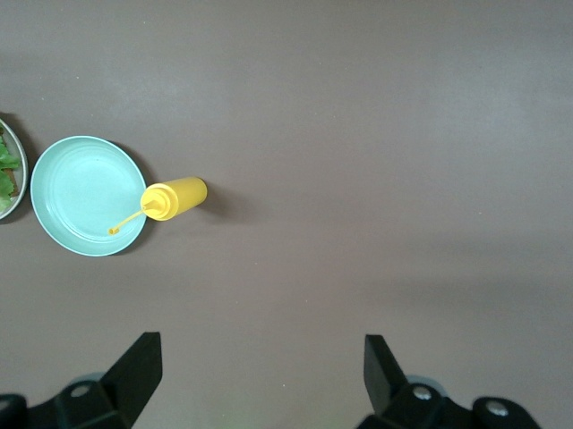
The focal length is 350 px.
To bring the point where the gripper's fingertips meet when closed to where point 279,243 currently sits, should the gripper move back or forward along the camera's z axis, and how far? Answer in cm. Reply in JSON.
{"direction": "forward", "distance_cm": 41.2}

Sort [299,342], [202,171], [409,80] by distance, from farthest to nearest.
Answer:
1. [299,342]
2. [202,171]
3. [409,80]

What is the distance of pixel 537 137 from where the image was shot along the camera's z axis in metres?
0.52

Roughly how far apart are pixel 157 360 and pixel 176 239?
461mm

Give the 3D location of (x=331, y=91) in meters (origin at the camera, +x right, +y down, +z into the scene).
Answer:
(0.065, -0.190, 0.525)

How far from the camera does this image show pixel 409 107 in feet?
1.71

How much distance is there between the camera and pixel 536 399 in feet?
1.95

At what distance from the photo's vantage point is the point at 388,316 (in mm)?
586

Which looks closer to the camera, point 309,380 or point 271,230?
point 271,230

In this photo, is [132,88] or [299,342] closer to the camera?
[132,88]

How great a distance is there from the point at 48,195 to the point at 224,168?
0.30 meters

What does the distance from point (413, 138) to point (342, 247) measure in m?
0.20

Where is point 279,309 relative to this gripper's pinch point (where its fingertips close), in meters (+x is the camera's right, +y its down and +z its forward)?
(-0.005, 0.102, 0.434)

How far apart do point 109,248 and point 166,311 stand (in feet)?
0.48

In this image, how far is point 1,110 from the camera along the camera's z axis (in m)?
0.57

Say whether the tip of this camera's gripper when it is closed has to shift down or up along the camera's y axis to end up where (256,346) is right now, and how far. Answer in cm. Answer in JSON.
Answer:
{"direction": "down", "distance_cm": 17.2}

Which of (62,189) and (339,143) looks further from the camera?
(62,189)

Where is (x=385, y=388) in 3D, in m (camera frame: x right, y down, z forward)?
(0.032, 0.058, 0.115)

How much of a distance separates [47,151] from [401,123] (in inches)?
22.02

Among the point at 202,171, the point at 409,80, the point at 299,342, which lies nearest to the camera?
the point at 409,80

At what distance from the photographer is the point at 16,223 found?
603mm

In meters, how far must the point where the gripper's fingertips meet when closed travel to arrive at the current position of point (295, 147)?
0.42

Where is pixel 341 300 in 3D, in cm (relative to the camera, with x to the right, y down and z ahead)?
(8.9, 14.4, 58.6)

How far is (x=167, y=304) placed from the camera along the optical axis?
24.08 inches

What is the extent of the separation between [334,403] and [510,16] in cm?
68.1

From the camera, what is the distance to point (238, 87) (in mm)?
534

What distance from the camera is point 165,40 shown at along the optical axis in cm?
52.8
